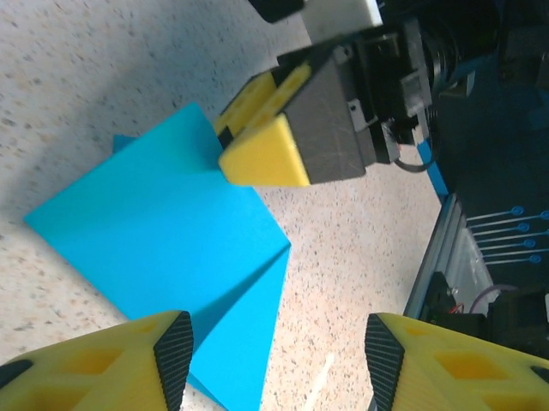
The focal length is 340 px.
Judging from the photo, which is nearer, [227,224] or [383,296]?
[227,224]

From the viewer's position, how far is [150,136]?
0.161m

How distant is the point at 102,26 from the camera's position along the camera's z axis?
0.208m

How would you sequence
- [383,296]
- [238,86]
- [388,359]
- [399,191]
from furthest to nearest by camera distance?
1. [399,191]
2. [383,296]
3. [238,86]
4. [388,359]

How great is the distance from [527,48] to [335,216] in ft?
0.681

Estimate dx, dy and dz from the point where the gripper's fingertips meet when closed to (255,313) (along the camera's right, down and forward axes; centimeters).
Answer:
(-1.2, 2.9, 10.0)

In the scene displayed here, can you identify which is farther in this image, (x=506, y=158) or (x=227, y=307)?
(x=506, y=158)

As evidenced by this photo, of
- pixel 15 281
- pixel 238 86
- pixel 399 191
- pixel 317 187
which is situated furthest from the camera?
pixel 399 191

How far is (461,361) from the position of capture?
68 millimetres

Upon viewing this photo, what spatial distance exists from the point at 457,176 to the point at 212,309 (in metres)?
0.597

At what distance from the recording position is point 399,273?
1.375 ft

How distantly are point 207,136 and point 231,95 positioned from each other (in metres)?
0.116

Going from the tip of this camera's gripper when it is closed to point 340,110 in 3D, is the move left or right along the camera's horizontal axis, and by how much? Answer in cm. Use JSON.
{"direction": "right", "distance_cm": 2.9}

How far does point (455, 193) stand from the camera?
2.112 feet

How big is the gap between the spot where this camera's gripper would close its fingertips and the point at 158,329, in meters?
0.033

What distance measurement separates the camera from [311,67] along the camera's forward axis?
0.494 feet

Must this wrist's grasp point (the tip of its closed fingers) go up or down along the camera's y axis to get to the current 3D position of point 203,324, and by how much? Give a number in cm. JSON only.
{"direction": "down", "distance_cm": 2.9}

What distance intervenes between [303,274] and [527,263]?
577mm

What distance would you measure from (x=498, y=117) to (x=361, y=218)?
354 millimetres

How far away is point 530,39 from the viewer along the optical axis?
17.2cm

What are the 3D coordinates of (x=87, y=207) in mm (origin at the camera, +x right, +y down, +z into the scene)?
(-86, 1, 153)

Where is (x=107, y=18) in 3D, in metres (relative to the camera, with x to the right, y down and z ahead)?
(-0.107, -0.120, 0.212)

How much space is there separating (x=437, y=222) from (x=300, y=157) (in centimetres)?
49.7

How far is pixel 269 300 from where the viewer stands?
199 millimetres

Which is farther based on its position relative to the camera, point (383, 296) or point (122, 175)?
point (383, 296)

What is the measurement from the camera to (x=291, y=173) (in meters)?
0.149

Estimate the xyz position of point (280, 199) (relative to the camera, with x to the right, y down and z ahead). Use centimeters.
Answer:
(0.6, -0.4, 29.2)
